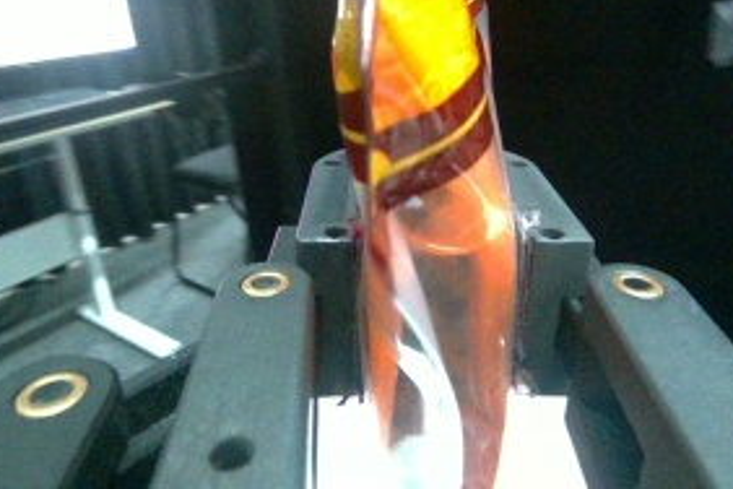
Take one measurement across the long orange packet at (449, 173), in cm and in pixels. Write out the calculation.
Actual size ≈ 1.9 cm
Endpoints: (357, 181), (502, 170)
Size in pixels = √((502 − 357)² + (181 − 170)²) = 145 px
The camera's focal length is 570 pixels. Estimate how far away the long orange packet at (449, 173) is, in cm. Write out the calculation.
Distance from the camera = focal length × actual size / size in pixels = 570 × 1.9 / 145 = 7.5 cm
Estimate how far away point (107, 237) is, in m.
2.338
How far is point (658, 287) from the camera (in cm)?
7.4
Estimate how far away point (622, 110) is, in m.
1.097
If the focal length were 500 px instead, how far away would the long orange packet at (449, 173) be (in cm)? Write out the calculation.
Distance from the camera = focal length × actual size / size in pixels = 500 × 1.9 / 145 = 6.6 cm
